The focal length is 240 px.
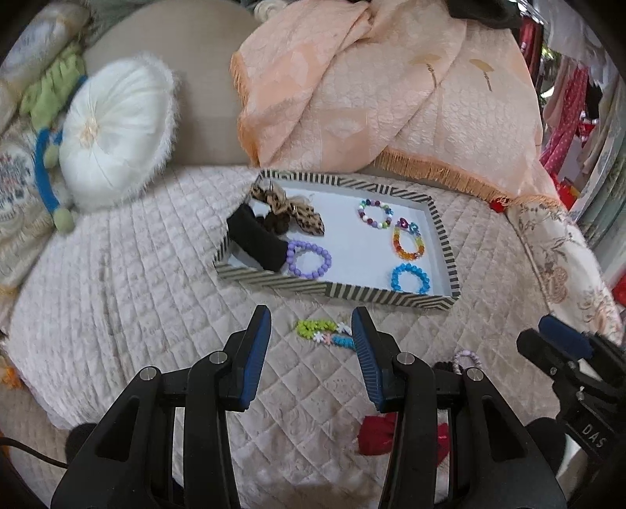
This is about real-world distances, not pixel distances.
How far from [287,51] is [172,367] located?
0.556 meters

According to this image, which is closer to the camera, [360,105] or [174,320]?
[174,320]

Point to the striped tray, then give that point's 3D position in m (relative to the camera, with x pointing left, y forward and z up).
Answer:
[333, 292], at (-0.029, 0.294, -0.043)

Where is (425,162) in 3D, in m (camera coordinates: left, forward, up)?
(-0.252, 0.453, 0.205)

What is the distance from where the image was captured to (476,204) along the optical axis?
1.614 feet

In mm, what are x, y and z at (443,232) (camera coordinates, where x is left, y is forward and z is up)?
(-221, 356, 40)

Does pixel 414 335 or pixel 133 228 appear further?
pixel 133 228

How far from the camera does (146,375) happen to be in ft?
0.207

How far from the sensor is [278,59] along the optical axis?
14.03 inches

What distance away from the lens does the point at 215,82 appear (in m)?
0.408

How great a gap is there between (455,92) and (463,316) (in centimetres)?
44.8

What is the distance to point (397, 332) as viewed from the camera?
277 millimetres

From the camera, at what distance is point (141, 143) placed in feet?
1.176

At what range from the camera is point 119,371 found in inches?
8.13

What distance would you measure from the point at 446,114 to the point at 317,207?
0.343 meters

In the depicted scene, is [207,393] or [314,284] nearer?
[207,393]

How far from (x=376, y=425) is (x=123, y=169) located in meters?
0.589

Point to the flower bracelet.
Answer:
(325, 333)

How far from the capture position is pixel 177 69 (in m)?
0.368

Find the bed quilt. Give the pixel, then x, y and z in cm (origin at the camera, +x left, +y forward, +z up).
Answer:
(137, 294), at (25.2, 28.6, -5.4)
